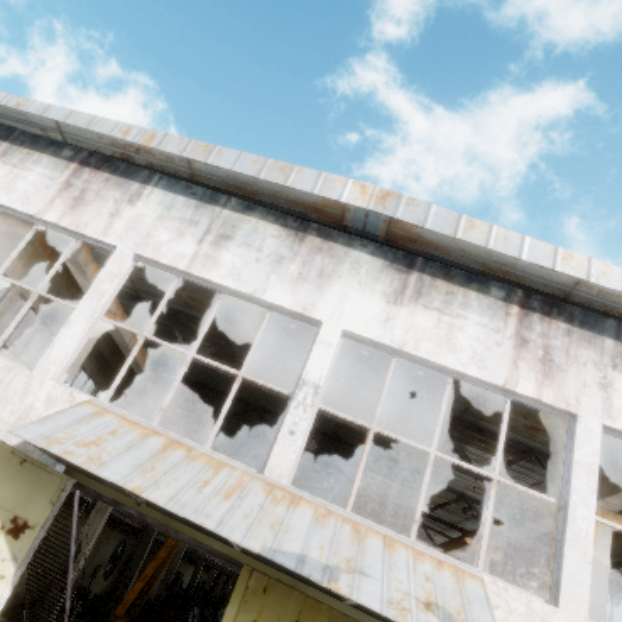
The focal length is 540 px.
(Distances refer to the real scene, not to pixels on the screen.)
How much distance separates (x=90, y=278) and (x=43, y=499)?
614cm

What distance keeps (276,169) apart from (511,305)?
483cm

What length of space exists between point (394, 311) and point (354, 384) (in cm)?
804

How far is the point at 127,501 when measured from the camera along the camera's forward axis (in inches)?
315

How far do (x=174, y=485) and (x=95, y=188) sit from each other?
20.9 feet

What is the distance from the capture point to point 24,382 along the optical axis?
28.4 feet

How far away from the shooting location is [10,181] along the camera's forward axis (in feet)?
34.3

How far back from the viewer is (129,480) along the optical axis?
669cm

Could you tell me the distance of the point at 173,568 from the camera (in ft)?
113

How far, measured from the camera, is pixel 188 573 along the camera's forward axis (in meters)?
56.5

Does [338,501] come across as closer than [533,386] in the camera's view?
No

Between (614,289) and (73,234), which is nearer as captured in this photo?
(614,289)

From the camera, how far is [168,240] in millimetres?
9965

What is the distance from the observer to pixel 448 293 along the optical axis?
9.74 meters

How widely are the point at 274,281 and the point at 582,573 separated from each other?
19.6 feet

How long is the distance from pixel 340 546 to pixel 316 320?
3.56 metres

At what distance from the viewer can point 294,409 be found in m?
8.70

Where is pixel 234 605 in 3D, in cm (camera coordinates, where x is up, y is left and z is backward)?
(-372, 103, -754)

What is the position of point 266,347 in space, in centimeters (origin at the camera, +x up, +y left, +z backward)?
(-101, 143, -1690)

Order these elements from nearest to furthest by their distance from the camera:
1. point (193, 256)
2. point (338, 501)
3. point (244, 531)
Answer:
point (244, 531) < point (193, 256) < point (338, 501)

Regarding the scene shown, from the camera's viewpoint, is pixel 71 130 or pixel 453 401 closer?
pixel 71 130

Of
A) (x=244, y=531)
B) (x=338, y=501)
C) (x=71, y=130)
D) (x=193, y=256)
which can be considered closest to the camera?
(x=244, y=531)

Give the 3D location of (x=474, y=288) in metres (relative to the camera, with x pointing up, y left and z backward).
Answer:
(0.47, -2.83, -9.81)
